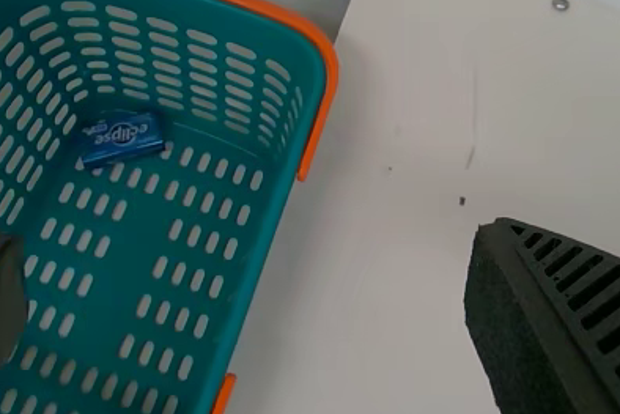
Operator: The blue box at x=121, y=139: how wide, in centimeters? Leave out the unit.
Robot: 4.3
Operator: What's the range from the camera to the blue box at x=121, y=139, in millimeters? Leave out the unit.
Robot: 581
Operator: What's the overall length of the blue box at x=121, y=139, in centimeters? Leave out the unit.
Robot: 7.5
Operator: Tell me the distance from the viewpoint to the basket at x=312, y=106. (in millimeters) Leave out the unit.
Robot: 400
